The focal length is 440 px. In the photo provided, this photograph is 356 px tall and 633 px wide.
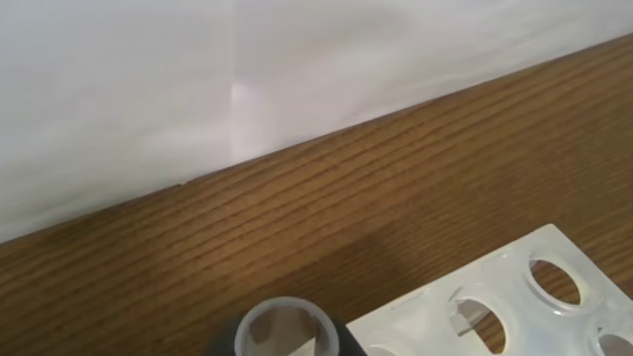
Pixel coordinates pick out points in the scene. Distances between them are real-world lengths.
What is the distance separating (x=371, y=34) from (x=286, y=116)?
0.221 feet

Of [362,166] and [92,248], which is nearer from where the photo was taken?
[92,248]

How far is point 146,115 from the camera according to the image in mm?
208

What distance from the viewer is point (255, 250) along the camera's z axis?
230 millimetres

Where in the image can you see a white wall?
(199, 62)

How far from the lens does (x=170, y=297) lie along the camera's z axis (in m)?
0.206

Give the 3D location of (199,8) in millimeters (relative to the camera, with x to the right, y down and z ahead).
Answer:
(-51, -73, 186)

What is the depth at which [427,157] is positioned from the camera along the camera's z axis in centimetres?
29.2

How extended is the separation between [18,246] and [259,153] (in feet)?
0.467

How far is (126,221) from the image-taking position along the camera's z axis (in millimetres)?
232

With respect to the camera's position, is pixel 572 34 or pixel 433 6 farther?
pixel 572 34

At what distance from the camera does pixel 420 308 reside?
11.7 cm

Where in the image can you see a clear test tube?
(285,349)

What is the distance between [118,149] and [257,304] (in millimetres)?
104

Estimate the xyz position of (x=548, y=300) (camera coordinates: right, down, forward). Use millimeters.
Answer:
(63, 33, 123)

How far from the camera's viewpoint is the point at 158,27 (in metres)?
0.182

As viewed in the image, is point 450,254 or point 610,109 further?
point 610,109

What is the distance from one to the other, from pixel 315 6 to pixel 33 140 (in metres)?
0.147

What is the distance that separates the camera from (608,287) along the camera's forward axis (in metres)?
0.130
